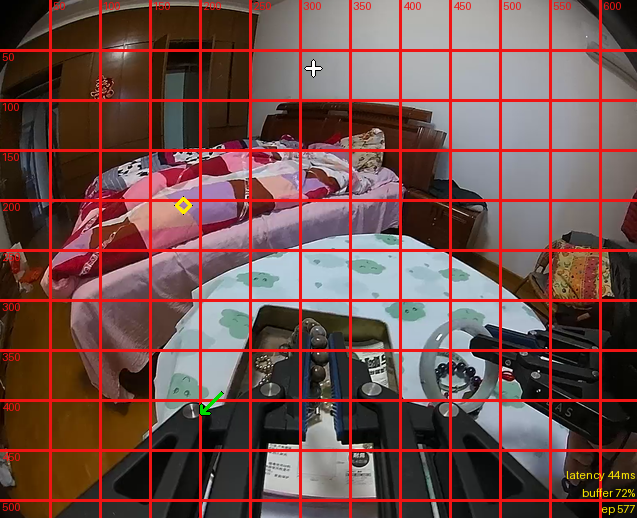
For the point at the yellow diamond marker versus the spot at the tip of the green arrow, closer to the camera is the spot at the tip of the green arrow.
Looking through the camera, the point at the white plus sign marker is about 213.3 cm away.
